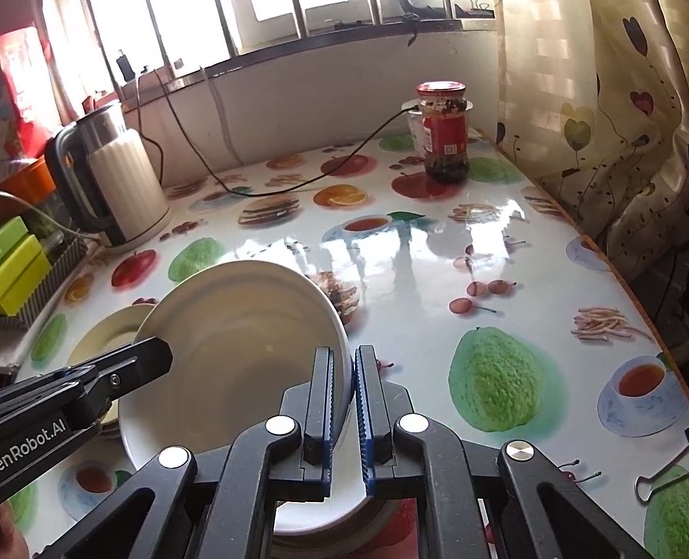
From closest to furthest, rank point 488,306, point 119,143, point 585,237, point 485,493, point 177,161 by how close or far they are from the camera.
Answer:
point 485,493 → point 488,306 → point 585,237 → point 119,143 → point 177,161

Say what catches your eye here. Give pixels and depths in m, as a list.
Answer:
- deep white bowl [238, 335]: 0.159 m

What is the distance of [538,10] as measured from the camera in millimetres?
339

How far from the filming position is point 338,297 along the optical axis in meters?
0.328

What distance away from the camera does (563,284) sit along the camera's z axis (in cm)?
27.7

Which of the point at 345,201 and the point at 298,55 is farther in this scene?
the point at 298,55

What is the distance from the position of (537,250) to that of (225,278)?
12.06 inches

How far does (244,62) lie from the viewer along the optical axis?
0.538m

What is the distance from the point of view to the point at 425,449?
7.0 cm

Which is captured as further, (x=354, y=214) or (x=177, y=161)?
(x=177, y=161)

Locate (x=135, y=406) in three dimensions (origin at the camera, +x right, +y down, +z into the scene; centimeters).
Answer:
(-9.9, 6.2, 13.4)

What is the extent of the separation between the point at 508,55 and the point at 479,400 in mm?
541

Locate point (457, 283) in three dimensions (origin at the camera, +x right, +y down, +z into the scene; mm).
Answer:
(106, 5, 310)

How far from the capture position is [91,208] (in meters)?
0.431

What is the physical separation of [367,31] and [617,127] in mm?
470

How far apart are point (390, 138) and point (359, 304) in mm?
435

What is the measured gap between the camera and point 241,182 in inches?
23.54

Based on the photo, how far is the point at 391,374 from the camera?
0.254 metres
